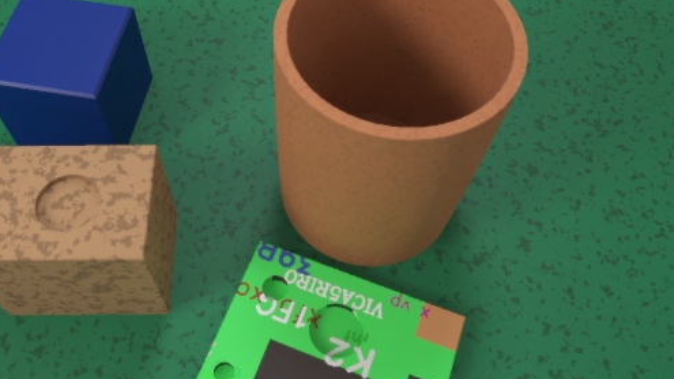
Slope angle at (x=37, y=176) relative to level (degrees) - 0°
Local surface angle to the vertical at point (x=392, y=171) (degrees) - 0°
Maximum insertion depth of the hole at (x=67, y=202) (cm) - 0.3 cm
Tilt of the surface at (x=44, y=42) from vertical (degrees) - 90°
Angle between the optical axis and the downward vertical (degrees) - 29°
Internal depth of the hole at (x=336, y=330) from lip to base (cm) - 0.4 cm
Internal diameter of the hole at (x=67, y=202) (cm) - 2.5 cm
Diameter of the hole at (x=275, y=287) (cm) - 1.2 cm
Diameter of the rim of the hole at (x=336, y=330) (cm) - 2.4 cm
